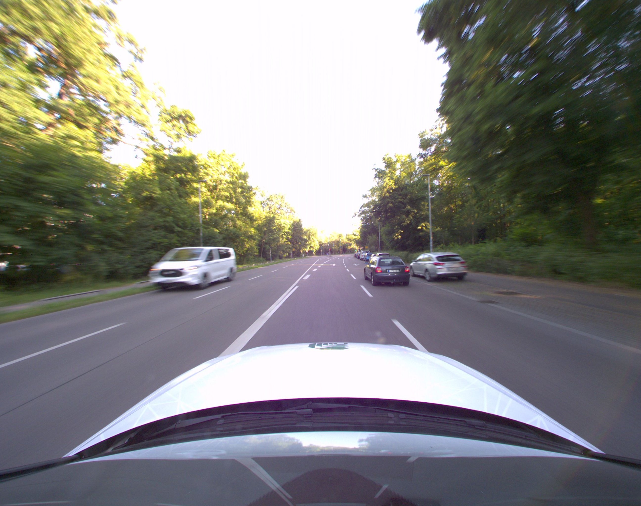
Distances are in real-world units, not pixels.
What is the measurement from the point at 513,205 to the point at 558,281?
3.90 metres

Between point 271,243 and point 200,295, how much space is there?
131 feet

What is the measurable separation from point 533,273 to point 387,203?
59.5 ft

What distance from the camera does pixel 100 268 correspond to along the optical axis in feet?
40.4

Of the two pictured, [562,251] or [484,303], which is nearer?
[484,303]

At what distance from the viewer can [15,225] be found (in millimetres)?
9735

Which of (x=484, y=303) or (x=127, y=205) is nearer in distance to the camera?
(x=484, y=303)

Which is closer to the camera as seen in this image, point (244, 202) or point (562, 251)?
point (562, 251)

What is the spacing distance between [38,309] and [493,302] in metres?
13.0

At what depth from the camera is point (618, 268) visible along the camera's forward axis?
26.8 feet

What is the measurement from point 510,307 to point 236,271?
13.2m

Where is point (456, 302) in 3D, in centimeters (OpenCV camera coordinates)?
(396, 150, 720)

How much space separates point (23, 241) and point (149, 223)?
6285 mm

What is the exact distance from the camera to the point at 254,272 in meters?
20.0

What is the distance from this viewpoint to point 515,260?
45.3 ft

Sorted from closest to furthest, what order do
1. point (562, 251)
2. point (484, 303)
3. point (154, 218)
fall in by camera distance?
point (484, 303) → point (562, 251) → point (154, 218)

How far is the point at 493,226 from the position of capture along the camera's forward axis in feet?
122

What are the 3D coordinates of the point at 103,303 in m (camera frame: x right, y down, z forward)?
(-7.03, 1.63, 7.60)

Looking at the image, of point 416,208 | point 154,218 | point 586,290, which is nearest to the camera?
point 586,290

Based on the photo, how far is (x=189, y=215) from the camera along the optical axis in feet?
73.5

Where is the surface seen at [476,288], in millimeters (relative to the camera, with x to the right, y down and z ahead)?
(6051, 1446, 9581)

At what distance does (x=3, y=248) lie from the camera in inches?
383

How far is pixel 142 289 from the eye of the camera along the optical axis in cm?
1030
